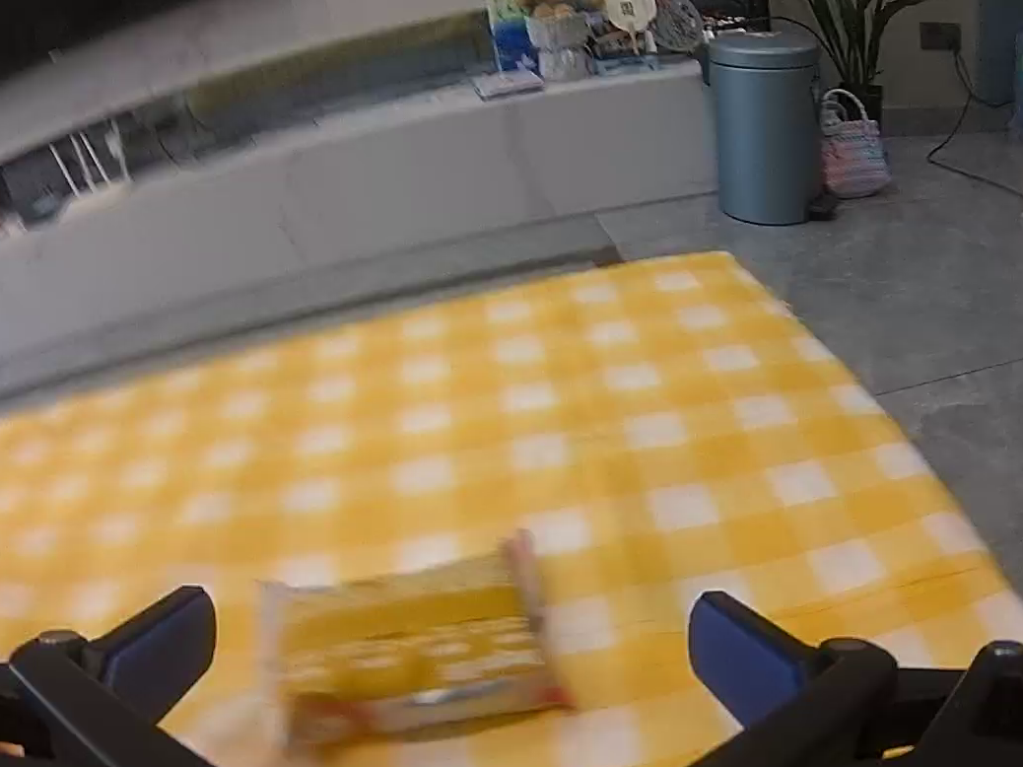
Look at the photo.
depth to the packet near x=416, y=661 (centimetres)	25.5
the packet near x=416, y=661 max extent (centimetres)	10.6
